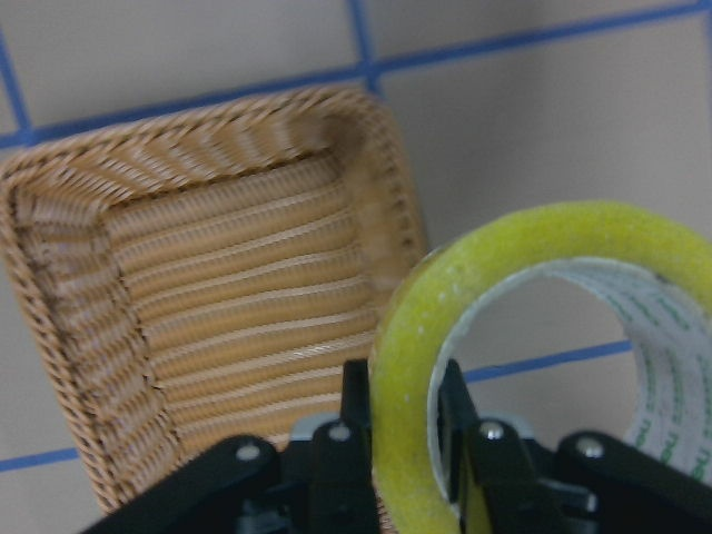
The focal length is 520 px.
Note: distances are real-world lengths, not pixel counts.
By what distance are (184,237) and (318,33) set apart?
0.17m

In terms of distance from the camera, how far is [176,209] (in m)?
0.35

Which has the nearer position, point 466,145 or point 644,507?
point 644,507

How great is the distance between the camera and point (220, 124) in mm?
283

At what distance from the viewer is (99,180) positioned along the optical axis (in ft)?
1.03

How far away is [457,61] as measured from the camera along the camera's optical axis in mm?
359

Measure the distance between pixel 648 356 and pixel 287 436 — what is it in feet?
0.87

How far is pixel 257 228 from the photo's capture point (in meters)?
0.36

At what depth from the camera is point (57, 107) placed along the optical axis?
1.147 ft

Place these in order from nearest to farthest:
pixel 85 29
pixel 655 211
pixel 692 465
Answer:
pixel 692 465
pixel 85 29
pixel 655 211

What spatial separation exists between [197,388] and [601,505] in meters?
0.32

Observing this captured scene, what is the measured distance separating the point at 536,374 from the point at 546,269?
0.935 ft

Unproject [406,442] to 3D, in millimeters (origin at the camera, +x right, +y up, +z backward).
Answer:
(12, -45, -133)

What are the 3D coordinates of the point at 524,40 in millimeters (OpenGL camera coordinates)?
(115, 159, -360)

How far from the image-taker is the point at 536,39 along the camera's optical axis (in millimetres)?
360

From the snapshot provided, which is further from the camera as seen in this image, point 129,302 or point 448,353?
point 129,302

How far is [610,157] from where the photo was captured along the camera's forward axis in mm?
375

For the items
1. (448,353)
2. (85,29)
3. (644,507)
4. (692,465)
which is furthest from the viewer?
(85,29)

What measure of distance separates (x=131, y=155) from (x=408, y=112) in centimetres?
18.4

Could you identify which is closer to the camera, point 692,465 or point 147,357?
point 692,465

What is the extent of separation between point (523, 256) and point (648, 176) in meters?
0.30

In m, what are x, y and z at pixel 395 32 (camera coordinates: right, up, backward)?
(0.025, 0.162, -0.354)

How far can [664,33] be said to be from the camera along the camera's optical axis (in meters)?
0.36
